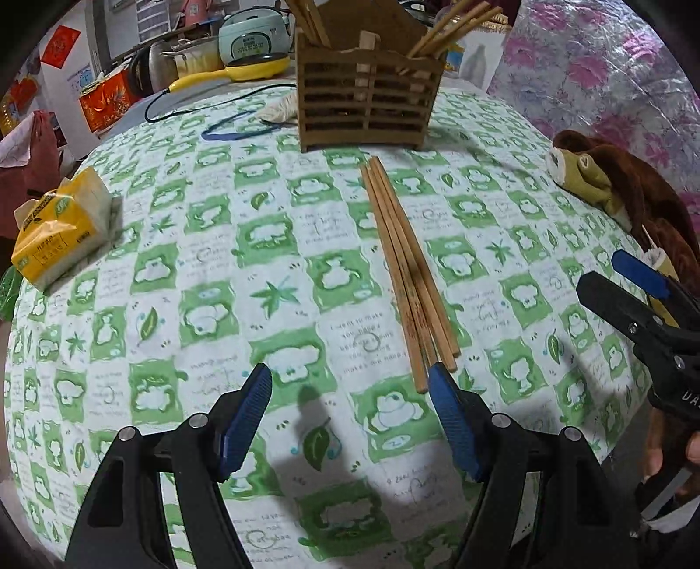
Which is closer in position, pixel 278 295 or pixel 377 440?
pixel 377 440

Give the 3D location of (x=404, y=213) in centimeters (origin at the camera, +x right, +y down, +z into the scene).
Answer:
(4.4, -7.0, 21.2)

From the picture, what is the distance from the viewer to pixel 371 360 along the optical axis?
0.15m

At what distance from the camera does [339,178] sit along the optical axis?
0.23 metres

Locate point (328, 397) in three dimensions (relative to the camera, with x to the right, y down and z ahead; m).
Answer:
(-0.013, 0.055, 0.141)

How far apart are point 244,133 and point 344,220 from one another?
0.620ft

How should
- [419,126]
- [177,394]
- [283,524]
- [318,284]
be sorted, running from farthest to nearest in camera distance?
[419,126], [318,284], [177,394], [283,524]

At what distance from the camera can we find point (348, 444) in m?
0.13

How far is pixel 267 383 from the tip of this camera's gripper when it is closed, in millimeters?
42

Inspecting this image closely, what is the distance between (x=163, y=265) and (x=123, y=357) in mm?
77

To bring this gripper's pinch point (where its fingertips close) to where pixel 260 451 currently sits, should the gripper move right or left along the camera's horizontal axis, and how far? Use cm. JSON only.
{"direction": "left", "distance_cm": 4.8}

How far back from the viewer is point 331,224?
0.20 metres

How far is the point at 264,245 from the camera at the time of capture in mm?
186

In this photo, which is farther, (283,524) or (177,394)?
(177,394)

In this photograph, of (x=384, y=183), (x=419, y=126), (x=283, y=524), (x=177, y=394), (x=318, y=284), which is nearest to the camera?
(x=283, y=524)

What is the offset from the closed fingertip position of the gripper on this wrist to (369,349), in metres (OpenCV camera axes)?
(0.011, -0.004, 0.026)

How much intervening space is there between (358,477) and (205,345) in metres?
0.12

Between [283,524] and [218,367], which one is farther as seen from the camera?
[218,367]

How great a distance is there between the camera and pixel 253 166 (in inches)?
9.12

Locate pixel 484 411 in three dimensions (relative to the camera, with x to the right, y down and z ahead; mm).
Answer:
(47, 40, 81)

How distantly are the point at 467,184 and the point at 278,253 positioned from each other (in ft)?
0.67

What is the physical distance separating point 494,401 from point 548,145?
529mm

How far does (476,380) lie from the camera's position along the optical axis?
0.15 metres

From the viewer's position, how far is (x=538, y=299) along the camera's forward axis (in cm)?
18.4

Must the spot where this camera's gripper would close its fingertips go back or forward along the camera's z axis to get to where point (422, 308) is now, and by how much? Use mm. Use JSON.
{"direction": "forward", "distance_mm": 41}

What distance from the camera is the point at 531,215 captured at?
23.7cm

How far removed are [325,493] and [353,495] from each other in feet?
0.05
